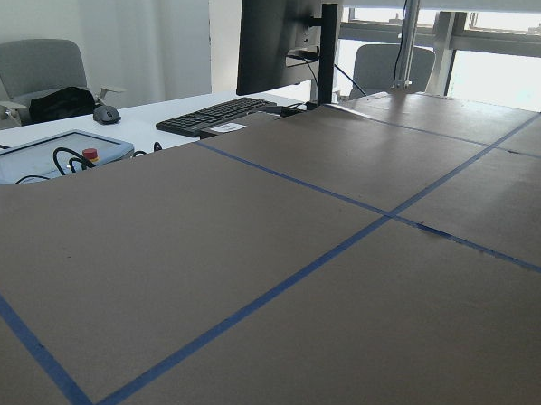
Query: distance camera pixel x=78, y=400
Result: About 277 mm.
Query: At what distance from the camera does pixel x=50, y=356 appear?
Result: About 310 mm.
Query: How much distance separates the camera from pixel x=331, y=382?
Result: About 298 mm.
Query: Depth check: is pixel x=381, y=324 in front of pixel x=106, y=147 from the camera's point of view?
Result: Yes.
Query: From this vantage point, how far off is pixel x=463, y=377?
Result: About 306 mm.
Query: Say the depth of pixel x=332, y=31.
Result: About 1084 mm.
